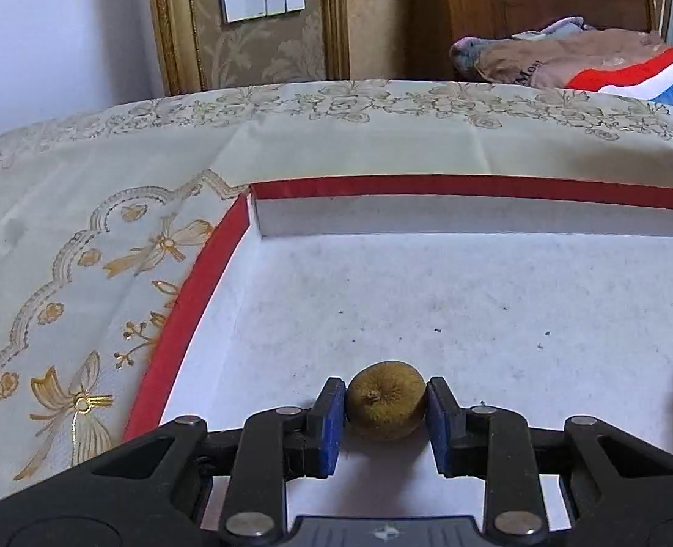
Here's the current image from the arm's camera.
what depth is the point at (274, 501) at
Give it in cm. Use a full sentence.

In this image, the depth of the point at (274, 501) is roughly 6.7 cm.

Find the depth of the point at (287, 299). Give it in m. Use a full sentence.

In this image, the depth of the point at (287, 299) is roughly 0.223 m.

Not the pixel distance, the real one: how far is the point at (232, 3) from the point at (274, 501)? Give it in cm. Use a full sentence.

A string stretched from the point at (232, 3) to the point at (274, 501) would measure 87.1 cm.

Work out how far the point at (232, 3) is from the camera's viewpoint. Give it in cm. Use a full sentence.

In camera coordinates, the point at (232, 3) has a depth of 72.8 cm.

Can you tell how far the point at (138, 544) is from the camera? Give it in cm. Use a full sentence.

The point at (138, 544) lies at roughly 5.3 cm from the camera.

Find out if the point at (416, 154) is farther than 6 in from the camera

Yes

